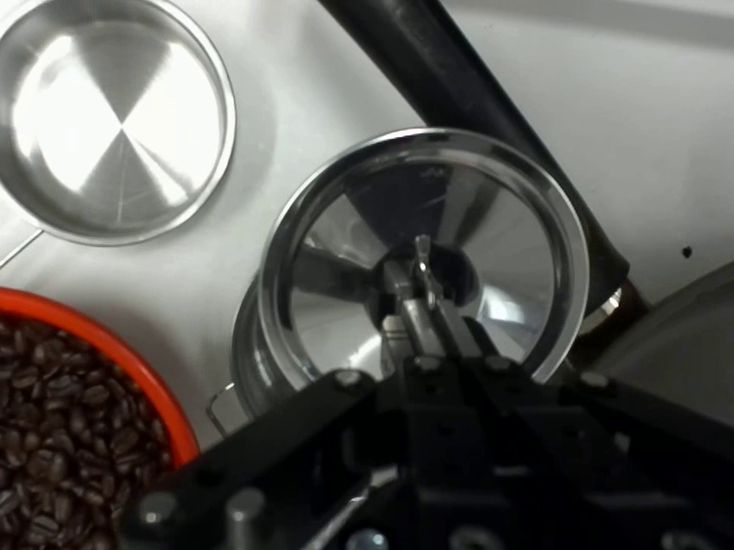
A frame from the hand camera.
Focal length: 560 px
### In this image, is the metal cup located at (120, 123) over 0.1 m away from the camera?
yep

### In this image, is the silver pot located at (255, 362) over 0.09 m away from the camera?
yep

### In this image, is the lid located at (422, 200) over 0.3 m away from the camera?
nope

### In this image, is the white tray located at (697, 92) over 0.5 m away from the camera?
nope

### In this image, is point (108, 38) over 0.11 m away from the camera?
yep

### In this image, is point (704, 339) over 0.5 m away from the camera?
nope

